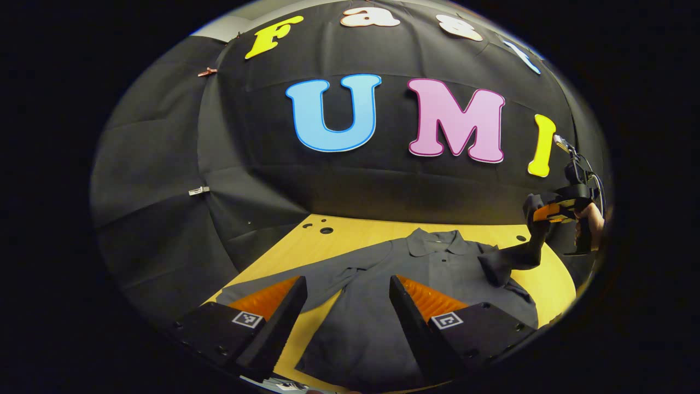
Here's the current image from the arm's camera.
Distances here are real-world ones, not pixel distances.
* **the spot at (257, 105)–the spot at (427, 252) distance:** 91cm
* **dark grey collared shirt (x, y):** (379, 306)
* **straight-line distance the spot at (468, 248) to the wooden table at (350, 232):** 44cm
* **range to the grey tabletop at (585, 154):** not in this picture
